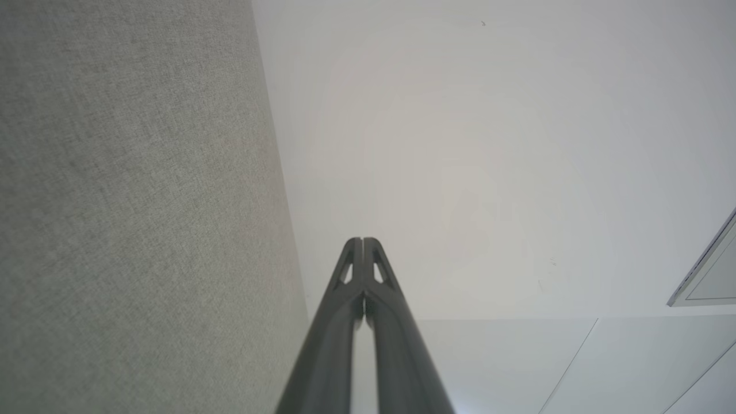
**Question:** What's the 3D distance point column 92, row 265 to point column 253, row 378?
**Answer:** Point column 92, row 265 and point column 253, row 378 are 222 mm apart.

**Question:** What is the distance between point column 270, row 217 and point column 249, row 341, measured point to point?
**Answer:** distance from point column 270, row 217 to point column 249, row 341 is roughly 138 mm

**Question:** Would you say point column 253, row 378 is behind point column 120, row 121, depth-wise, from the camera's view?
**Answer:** yes

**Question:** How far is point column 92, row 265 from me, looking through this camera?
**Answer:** In camera coordinates, point column 92, row 265 has a depth of 135 mm.

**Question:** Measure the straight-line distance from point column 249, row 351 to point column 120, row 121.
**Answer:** As the crow flies, point column 249, row 351 to point column 120, row 121 is 241 mm.

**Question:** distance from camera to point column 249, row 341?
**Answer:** From the viewpoint of this photo, point column 249, row 341 is 285 mm away.

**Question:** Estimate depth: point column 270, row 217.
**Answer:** The depth at point column 270, row 217 is 348 mm.

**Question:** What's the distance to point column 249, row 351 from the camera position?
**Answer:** Point column 249, row 351 appears at a camera distance of 285 mm.

